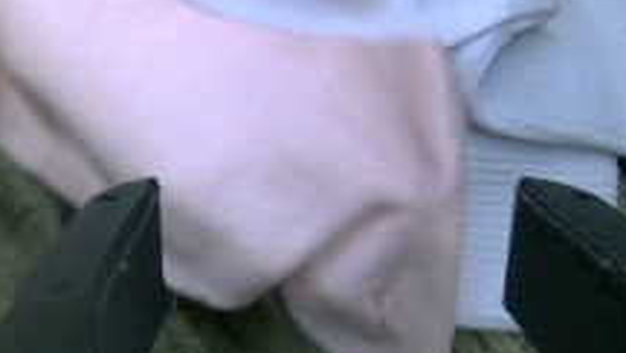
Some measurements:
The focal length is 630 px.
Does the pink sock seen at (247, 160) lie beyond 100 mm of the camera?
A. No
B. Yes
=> B
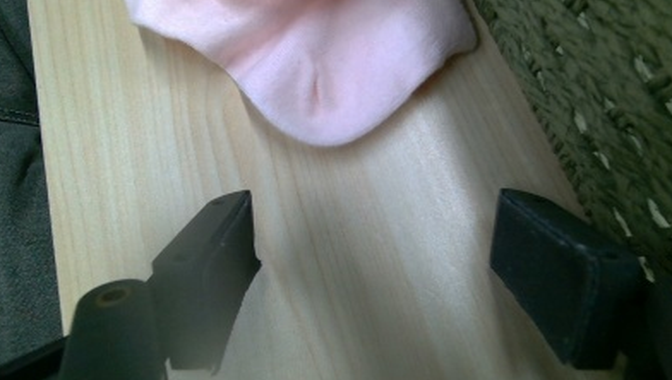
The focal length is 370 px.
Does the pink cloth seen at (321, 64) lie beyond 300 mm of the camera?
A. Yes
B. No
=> B
